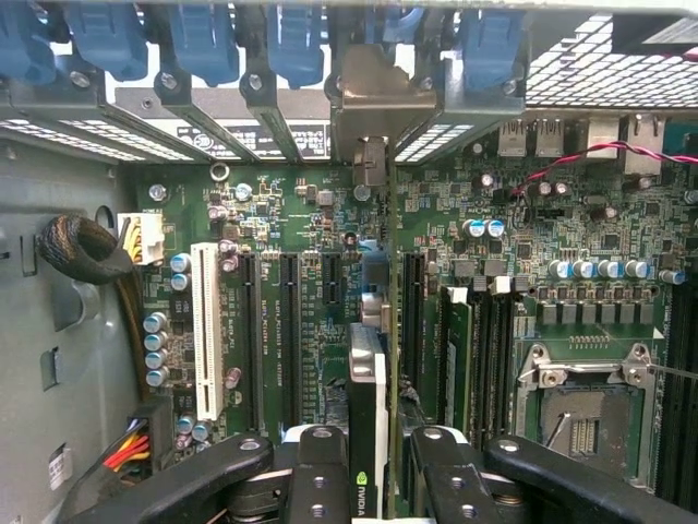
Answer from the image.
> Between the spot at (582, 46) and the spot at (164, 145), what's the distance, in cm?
14.1 cm.
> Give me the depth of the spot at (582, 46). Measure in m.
0.115 m.
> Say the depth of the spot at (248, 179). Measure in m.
0.211 m.
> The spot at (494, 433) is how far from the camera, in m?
0.226 m.
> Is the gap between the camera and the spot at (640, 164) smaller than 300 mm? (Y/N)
Y.
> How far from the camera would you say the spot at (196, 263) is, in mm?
203 mm.
